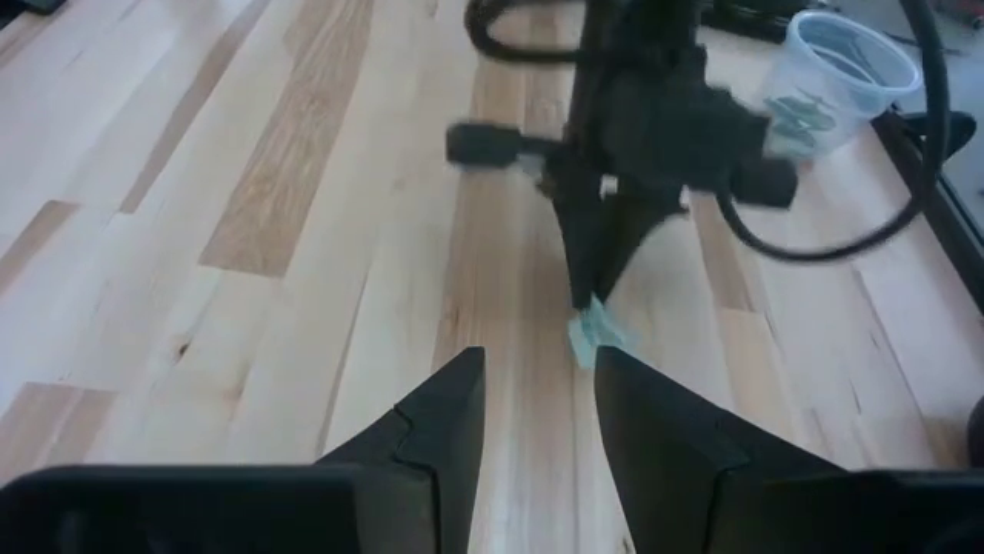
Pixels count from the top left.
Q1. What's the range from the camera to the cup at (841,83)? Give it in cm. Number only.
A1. 37.5

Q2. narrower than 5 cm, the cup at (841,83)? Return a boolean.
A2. False

